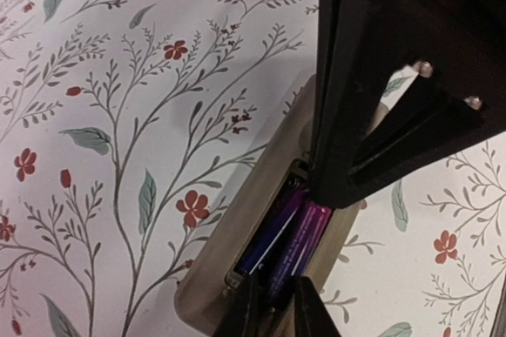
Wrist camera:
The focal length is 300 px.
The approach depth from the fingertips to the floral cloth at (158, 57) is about 0.094 meters.
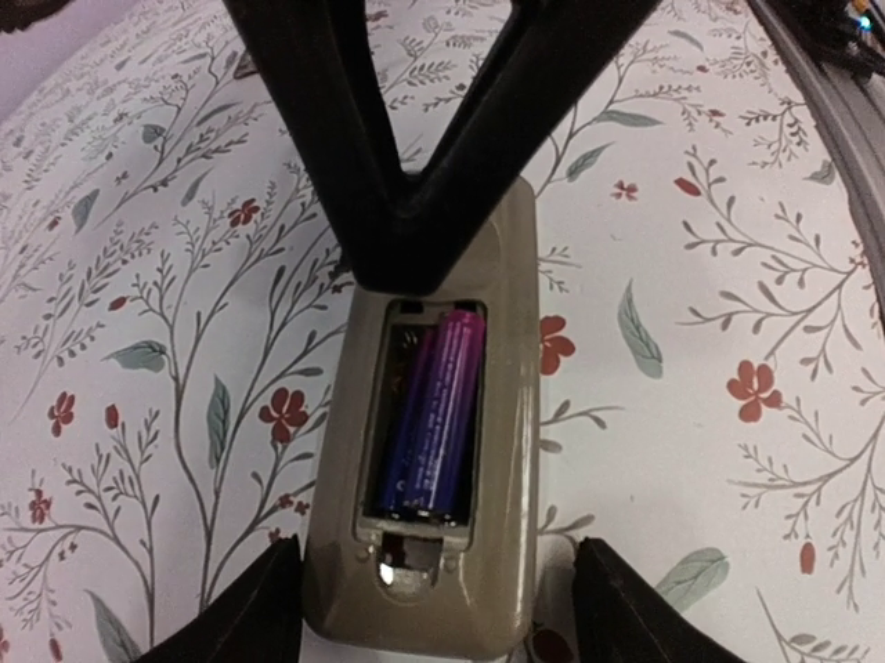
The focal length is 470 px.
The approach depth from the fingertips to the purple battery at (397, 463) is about 0.009 meters.
